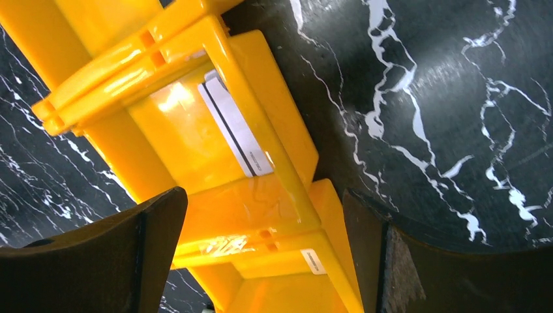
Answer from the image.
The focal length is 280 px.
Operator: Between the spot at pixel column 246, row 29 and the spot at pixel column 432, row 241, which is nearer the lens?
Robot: the spot at pixel column 432, row 241
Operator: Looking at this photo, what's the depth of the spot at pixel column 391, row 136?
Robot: 200 millimeters
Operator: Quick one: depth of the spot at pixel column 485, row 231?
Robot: 214 millimeters
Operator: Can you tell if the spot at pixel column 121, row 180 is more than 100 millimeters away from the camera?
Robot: yep
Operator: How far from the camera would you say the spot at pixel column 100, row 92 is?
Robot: 150 millimeters
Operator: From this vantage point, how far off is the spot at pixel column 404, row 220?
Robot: 96 millimeters
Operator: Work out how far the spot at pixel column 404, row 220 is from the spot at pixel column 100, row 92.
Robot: 159 millimeters
